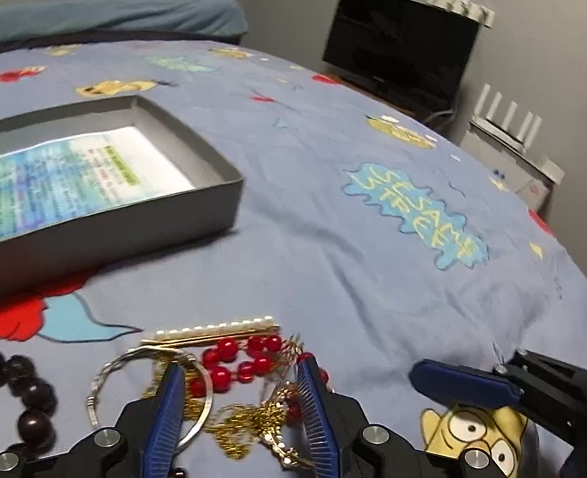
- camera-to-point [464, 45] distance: 1.121 m
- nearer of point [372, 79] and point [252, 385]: Point [252, 385]
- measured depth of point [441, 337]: 0.187 m
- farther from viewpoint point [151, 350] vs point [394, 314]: Point [394, 314]
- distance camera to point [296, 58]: 1.934 m
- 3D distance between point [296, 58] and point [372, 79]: 0.678 m
